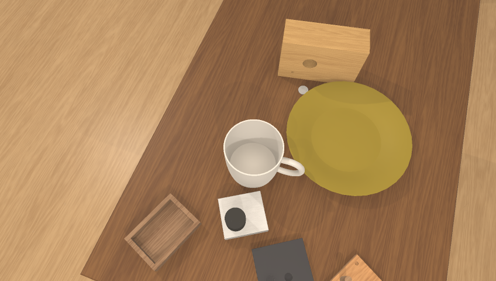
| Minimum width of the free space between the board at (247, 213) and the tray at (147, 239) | 33 mm |
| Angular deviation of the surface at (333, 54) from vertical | 0 deg |
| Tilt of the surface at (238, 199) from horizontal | 0 deg |
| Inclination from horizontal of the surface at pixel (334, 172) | 20 deg |
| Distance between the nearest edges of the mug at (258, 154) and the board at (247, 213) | 8 mm |
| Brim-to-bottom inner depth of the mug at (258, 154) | 82 mm |
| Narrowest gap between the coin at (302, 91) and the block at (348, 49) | 15 mm |
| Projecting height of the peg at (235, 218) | 28 mm |
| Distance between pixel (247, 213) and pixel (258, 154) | 109 mm |
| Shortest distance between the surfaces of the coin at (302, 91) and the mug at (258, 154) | 128 mm |
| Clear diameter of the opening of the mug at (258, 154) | 88 mm |
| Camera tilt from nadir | 23 deg |
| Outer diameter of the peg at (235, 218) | 32 mm |
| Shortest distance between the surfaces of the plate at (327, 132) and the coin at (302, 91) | 20 mm |
